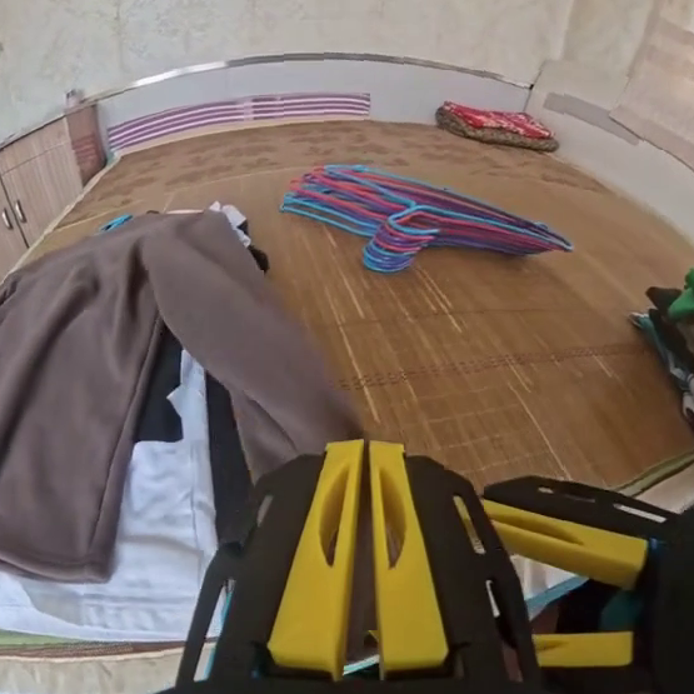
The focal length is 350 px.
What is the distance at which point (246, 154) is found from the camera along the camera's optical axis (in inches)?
51.12

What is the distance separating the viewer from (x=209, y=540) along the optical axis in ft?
0.813

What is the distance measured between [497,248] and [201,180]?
0.921 m

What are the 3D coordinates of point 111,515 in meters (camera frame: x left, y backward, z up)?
(0.214, -0.249, -0.135)

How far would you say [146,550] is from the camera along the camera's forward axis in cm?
23.6

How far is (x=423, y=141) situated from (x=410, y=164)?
521 mm

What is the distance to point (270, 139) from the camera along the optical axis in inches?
59.74

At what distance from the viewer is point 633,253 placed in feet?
2.719

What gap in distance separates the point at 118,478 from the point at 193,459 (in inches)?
3.05

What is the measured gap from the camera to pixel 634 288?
0.657 metres

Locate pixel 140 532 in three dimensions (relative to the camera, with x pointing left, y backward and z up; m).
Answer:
(0.184, -0.247, -0.148)

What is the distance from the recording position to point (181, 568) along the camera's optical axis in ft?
0.754

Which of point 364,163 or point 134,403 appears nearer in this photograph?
point 134,403

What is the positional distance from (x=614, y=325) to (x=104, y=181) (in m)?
1.856

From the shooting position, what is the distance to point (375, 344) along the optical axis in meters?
0.440

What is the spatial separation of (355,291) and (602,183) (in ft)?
5.945

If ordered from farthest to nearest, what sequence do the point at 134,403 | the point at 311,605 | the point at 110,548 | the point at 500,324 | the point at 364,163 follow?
the point at 364,163
the point at 500,324
the point at 134,403
the point at 110,548
the point at 311,605

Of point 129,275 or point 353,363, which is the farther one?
point 129,275

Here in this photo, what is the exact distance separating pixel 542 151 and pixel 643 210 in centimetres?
77.7

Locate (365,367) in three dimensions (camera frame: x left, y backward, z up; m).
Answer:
(-0.022, -0.409, -0.022)

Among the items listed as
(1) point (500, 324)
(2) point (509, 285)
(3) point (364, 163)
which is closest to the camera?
(1) point (500, 324)

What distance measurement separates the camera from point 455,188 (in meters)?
0.997

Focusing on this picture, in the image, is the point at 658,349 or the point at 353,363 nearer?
the point at 353,363
